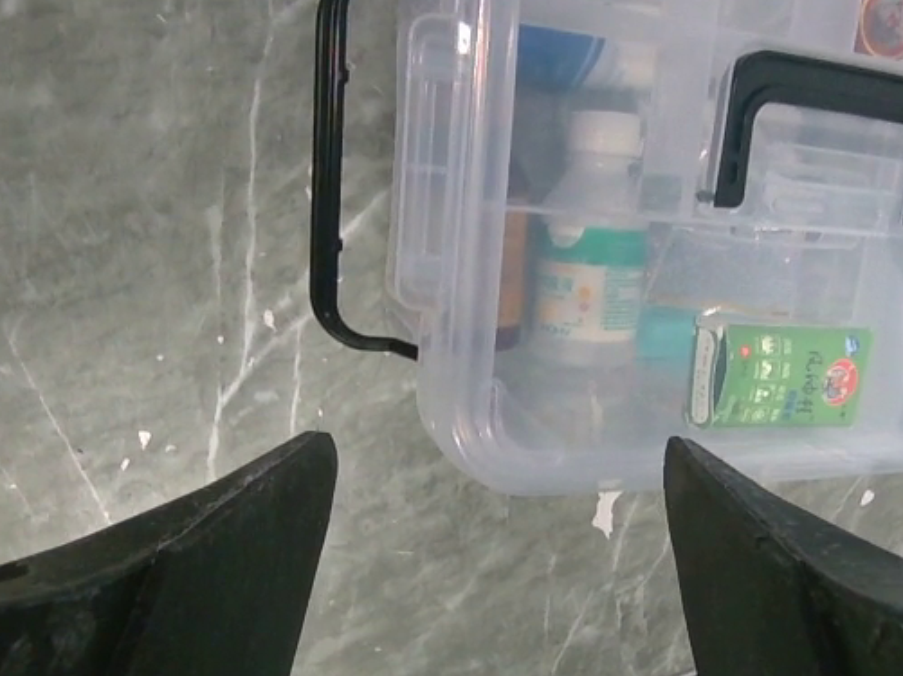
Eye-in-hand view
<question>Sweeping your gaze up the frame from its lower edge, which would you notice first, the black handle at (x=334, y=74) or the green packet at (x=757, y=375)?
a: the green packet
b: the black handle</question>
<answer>a</answer>
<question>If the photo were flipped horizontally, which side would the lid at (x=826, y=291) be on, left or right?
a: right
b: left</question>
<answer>b</answer>
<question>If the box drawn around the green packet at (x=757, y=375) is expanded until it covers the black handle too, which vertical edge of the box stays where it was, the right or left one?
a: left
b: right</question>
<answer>b</answer>
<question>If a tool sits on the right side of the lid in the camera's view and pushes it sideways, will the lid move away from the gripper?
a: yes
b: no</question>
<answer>b</answer>
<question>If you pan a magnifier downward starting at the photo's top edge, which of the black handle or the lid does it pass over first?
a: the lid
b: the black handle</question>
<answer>b</answer>
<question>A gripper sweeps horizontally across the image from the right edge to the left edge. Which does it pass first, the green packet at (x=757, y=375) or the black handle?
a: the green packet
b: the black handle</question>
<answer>a</answer>
